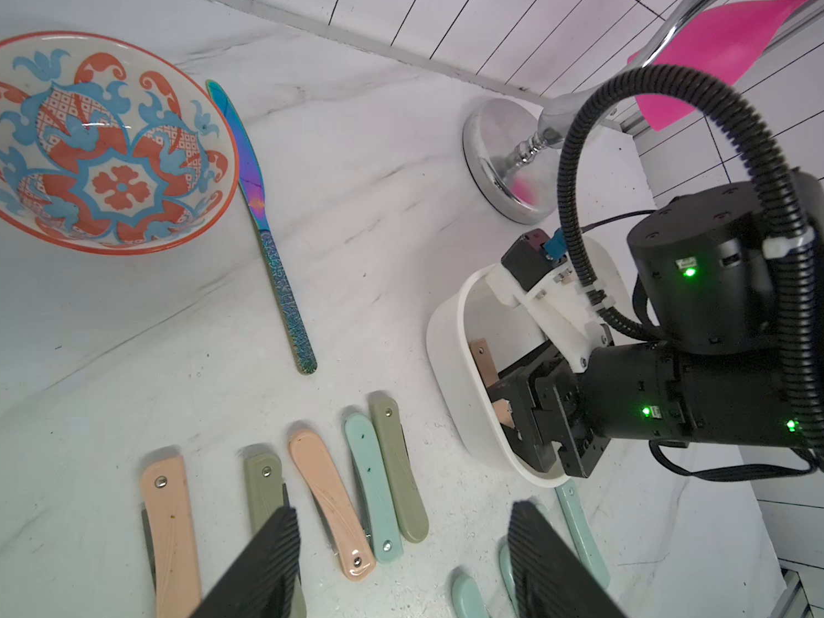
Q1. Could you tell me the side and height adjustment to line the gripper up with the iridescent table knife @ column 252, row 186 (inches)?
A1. left: 4.1 inches, then up: 1.5 inches

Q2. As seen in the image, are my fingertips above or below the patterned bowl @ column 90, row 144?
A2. below

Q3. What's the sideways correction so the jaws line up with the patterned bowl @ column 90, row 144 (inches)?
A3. left: 7.3 inches

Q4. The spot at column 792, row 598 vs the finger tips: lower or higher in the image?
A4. lower

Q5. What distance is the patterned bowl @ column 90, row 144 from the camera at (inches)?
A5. 9.0 inches

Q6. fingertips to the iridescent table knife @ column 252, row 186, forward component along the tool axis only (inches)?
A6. 9.0 inches

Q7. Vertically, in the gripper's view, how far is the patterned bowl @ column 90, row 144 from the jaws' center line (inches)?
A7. up: 2.7 inches

